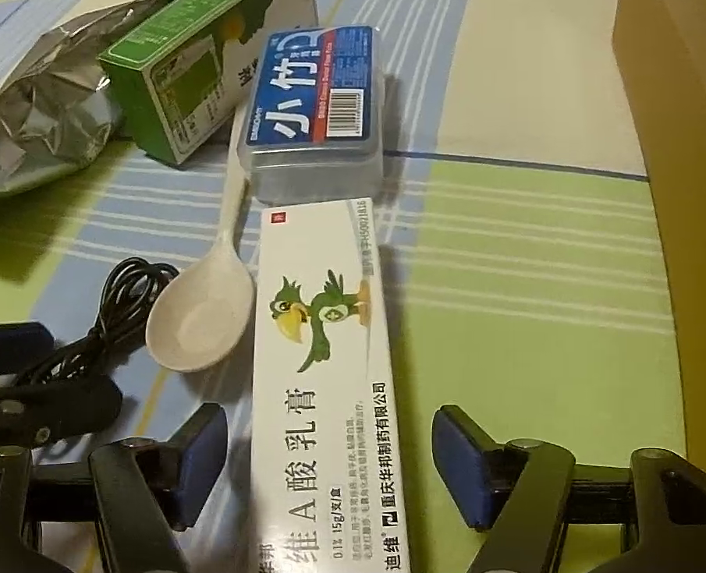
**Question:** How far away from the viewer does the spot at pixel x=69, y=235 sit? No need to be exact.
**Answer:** 24 centimeters

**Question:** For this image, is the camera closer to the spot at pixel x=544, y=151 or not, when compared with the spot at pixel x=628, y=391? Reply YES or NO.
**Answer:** NO

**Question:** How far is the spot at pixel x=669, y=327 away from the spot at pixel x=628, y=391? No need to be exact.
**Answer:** 3 centimeters

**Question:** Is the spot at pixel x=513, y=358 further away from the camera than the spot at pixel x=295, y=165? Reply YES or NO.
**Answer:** NO

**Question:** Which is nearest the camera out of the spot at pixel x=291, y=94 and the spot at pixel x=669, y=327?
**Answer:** the spot at pixel x=669, y=327

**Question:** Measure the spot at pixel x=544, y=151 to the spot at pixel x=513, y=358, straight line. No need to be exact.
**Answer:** 10 centimeters

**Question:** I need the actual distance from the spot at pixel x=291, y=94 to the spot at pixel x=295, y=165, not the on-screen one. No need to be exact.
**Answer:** 3 centimeters

